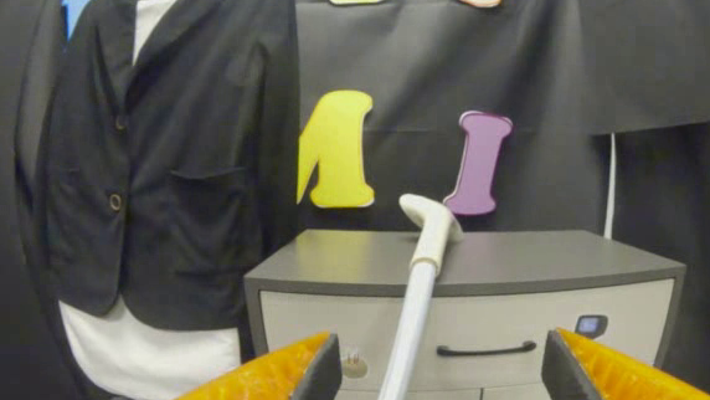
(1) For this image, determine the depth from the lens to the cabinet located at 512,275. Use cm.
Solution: about 43.5 centimetres
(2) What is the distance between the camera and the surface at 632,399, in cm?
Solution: about 7.8 centimetres
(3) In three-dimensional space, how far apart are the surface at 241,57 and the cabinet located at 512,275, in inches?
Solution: about 18.6 inches
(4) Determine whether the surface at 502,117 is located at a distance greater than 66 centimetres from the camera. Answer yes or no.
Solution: yes
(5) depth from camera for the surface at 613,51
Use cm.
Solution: about 77.4 centimetres
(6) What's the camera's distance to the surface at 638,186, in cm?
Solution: about 79.8 centimetres
